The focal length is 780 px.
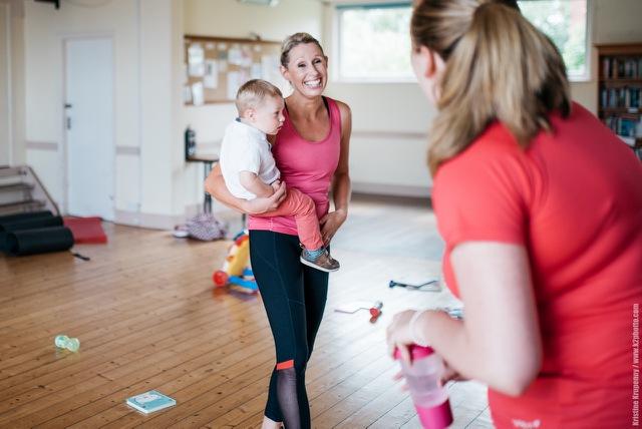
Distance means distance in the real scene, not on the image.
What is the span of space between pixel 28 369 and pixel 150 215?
14.2 feet

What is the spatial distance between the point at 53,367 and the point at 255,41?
5.87 meters

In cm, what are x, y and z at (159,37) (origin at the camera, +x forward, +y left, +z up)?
(791, 164, 180)

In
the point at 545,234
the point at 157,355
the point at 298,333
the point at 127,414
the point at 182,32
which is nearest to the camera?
the point at 545,234

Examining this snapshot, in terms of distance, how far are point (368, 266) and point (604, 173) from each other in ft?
17.8

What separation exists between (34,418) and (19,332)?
1.35 m

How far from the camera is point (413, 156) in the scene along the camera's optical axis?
10.3 m

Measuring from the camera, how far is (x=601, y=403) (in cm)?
109

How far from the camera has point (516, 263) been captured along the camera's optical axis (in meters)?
0.99

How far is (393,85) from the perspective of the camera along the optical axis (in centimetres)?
1027

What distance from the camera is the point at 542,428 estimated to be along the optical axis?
3.67ft

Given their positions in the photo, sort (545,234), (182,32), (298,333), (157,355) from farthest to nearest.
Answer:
(182,32) > (157,355) > (298,333) > (545,234)

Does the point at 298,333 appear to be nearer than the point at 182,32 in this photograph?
Yes

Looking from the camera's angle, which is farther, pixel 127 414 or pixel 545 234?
pixel 127 414

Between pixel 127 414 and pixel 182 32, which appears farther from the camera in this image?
pixel 182 32

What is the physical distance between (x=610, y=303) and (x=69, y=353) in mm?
3626

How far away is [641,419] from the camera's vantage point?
1.11 meters

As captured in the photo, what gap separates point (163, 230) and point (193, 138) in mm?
1009

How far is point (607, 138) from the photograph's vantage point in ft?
3.77

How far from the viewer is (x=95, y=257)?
6688 millimetres

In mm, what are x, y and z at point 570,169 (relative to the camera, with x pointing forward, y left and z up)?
(1044, -334, 60)

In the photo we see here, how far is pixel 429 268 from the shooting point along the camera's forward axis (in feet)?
21.0

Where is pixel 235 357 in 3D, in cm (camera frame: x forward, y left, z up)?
(417, 46, -77)
